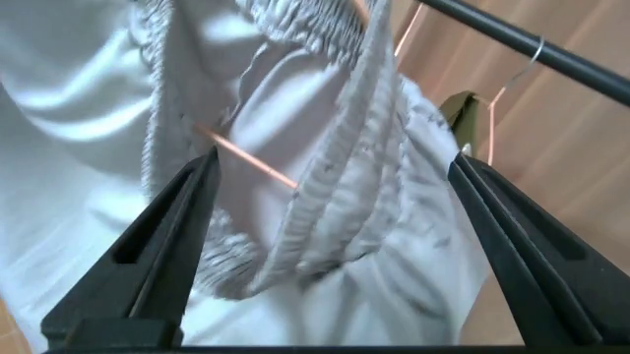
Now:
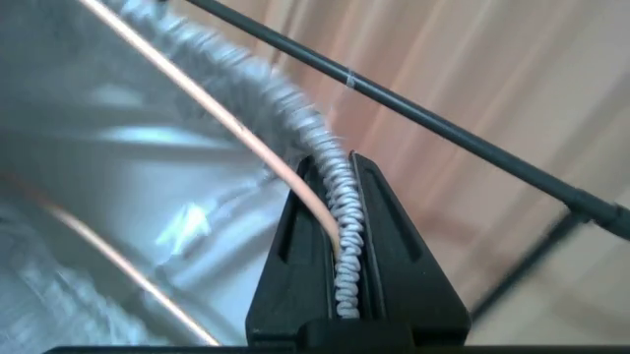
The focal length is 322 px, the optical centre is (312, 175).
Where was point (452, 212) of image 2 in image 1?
[613, 228]
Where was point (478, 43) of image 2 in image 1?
out of view
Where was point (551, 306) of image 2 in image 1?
out of view
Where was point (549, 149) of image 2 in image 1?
out of view
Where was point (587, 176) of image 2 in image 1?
out of view
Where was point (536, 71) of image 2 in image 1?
out of view
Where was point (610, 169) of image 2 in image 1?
out of view
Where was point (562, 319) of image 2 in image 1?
out of view
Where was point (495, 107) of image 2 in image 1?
out of view
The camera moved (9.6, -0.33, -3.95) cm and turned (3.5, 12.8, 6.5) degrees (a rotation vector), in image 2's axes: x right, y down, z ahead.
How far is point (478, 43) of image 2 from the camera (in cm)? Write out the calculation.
Match in image 1: out of view, so can't triangulate
Estimated depth ≈ 54.2 cm
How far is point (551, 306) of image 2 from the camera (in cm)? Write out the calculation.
Match in image 1: out of view, so can't triangulate
Estimated depth ≈ 68.2 cm
